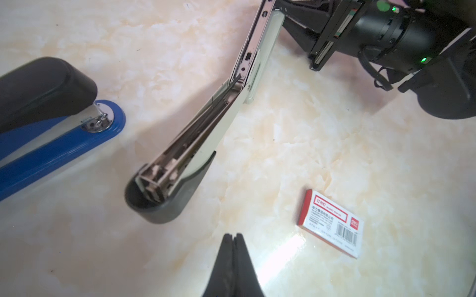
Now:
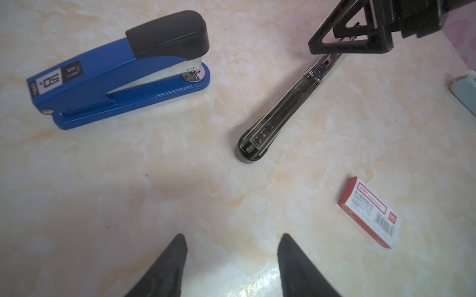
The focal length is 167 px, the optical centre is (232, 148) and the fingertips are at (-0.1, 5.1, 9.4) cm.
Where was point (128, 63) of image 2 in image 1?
out of view
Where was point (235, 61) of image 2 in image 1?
[156, 87]
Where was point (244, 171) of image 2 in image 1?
[182, 222]
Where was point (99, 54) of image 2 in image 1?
out of view
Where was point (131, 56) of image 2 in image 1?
out of view
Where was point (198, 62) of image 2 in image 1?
[93, 109]
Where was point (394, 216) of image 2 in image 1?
[355, 221]
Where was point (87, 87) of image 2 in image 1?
out of view
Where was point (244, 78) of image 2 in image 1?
[170, 106]
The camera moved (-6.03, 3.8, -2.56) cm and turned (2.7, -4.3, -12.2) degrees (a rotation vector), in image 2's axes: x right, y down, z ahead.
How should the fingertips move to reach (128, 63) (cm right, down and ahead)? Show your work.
Same point in image 1: out of view, so can't triangulate
Depth ≈ 13.1 cm
Right of the camera ≈ -8.1 cm
Down from the camera ≈ -6.3 cm
Offset = (right, down, depth) - fingertips = (-8.1, -6.3, 13.1) - (-0.1, 5.1, 9.4) = (-8.0, -11.4, 3.7) cm
If I closed now, would that point be between the fingertips? no
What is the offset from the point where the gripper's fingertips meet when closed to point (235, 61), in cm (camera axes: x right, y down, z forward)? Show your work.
Same point in image 1: (156, 87)
Lens distortion: small
Corrected for the turn = (156, 87) rotated by (-2.7, 4.3, 12.2) degrees = (185, 85)
Disparity in x = 185 - 235 = -50 px
Pixels from centre = 185 - 232 = -47 px
Depth = (focal length * move right - pixels from centre * move ahead) / disparity = (167 * (-6.03) - (-47) * (-2.56)) / (-50) = (-1007.01 - 120.32) / (-50) = -1127.33 / (-50) = 22.5 cm
Right of the camera ≈ 0.4 cm
Down from the camera ≈ -11.0 cm
Offset = (right, down, depth) - fingertips = (0.4, -11.0, 22.5) - (-0.1, 5.1, 9.4) = (0.5, -16.1, 13.1) cm
If I closed now, would that point be between the fingertips? no
